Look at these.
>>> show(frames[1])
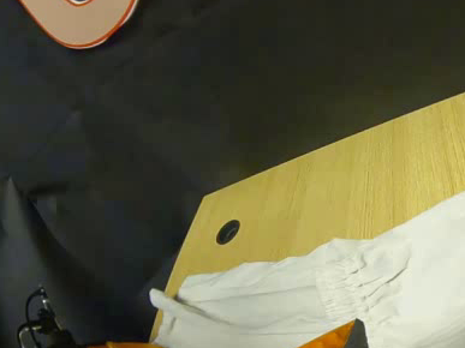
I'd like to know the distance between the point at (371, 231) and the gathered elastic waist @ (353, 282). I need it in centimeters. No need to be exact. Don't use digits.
ten centimetres

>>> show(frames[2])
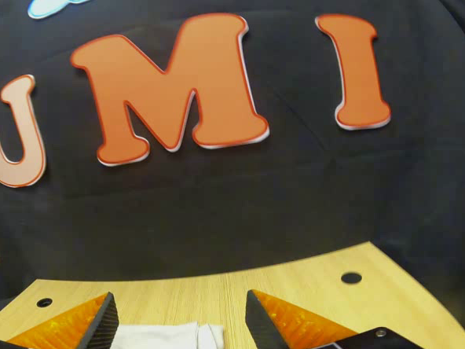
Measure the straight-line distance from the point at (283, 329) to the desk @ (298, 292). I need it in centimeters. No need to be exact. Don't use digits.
fifty centimetres

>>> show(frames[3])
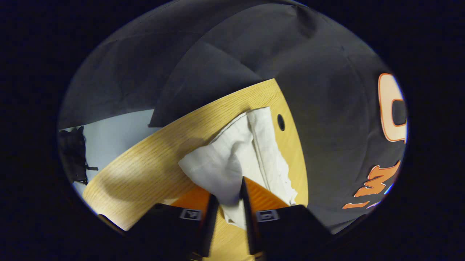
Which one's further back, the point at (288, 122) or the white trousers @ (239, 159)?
the point at (288, 122)

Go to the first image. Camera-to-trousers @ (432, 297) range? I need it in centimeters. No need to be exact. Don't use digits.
twenty-seven centimetres

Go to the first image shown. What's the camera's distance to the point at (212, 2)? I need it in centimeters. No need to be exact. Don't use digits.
forty-seven centimetres

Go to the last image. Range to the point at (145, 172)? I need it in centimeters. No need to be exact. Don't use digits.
nine centimetres

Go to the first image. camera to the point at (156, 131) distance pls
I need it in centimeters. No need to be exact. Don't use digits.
seventy-one centimetres

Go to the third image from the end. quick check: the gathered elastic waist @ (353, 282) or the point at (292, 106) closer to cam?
the gathered elastic waist @ (353, 282)

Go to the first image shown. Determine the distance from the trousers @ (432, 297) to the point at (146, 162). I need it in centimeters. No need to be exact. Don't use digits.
sixty-four centimetres

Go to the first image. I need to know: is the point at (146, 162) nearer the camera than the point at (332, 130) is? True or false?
false

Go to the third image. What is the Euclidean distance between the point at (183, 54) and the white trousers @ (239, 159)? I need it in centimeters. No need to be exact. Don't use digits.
thirty centimetres

